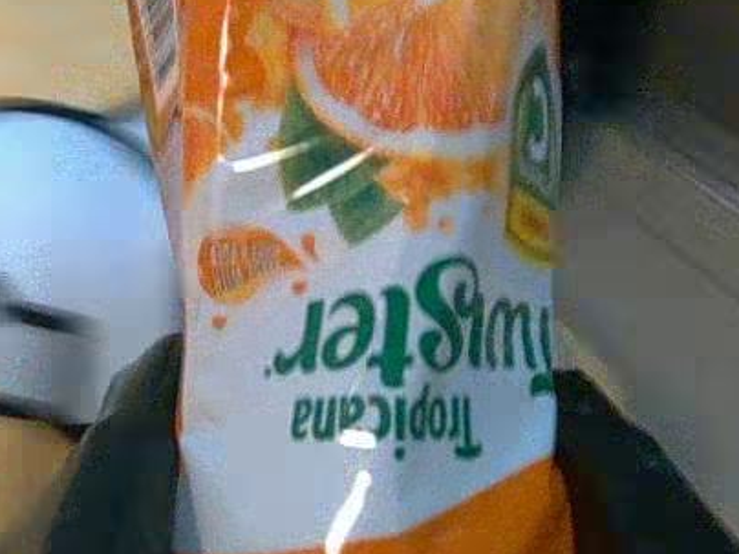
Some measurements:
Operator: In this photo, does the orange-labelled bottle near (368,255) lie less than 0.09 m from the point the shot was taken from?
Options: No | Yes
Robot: Yes
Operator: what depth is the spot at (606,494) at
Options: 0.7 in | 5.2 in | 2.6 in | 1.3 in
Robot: 2.6 in
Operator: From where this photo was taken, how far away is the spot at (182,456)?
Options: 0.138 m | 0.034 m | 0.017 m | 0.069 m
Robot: 0.069 m
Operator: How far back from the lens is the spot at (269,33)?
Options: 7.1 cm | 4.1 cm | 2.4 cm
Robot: 7.1 cm
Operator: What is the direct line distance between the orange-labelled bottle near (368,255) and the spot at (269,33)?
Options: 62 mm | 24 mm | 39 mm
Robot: 24 mm
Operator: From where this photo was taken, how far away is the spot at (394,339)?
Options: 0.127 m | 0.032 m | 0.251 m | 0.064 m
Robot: 0.064 m
